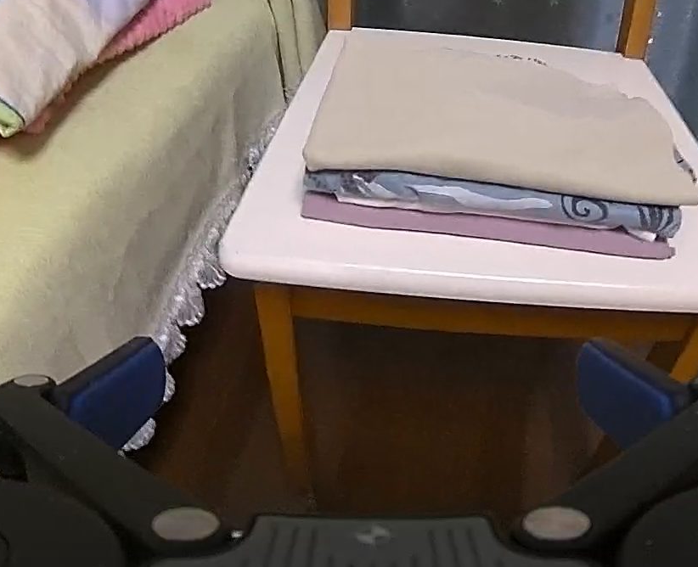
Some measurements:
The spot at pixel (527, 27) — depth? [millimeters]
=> Approximately 918 mm.
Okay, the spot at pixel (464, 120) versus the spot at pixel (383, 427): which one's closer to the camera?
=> The spot at pixel (464, 120).
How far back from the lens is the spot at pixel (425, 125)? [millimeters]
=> Approximately 414 mm.
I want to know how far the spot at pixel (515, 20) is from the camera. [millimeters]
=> Approximately 914 mm.
